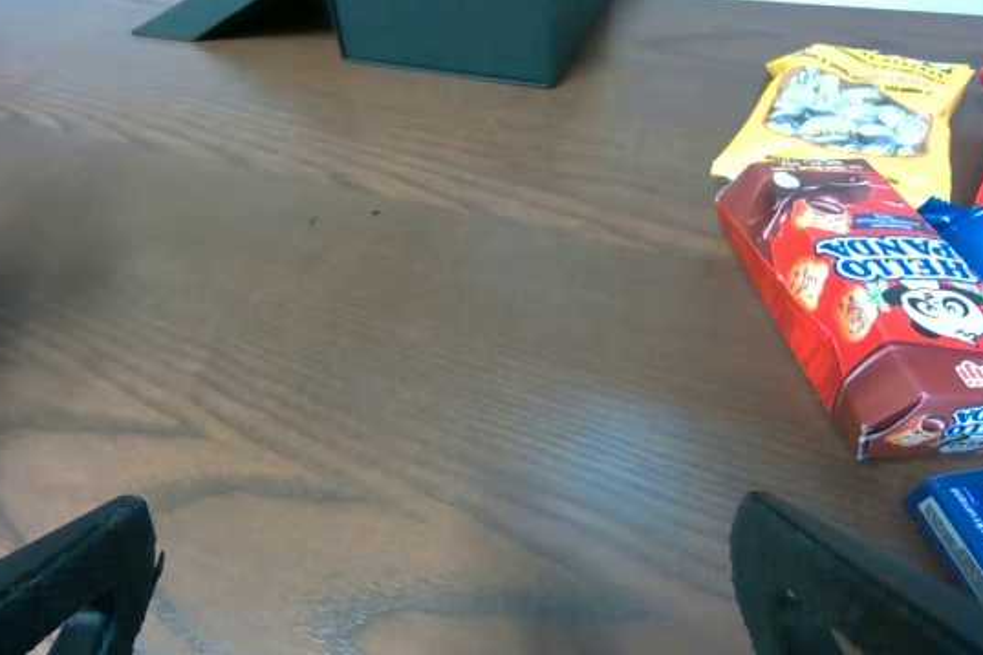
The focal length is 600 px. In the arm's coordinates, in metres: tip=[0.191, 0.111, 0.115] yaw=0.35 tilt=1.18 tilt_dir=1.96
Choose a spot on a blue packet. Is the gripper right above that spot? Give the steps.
Blue packet: pixel (965, 507)
Where the gripper would land: below the picture
Error right in the picture ≈ 0.161 m
Error up in the picture ≈ 0.048 m
Picture right, in the arm's axes = (cos(yaw), sin(yaw)) = (cos(0.35), sin(0.35)) = (0.939, 0.343)
Picture up, in the arm's axes = (-sin(yaw), cos(yaw)) = (-0.343, 0.939)
Move = error right * picture right + error up * picture up = 0.161 * (0.939, 0.343) + 0.048 * (-0.343, 0.939) = (0.135, 0.100) m
Target = tip + move = (0.191, 0.111) + (0.135, 0.100) = (0.326, 0.211) m
Distance to move = sqrt(0.135^2 + 0.100^2) = 0.168 m
Lined up (within 0.02 m)? 0.168 >= 0.02, so no
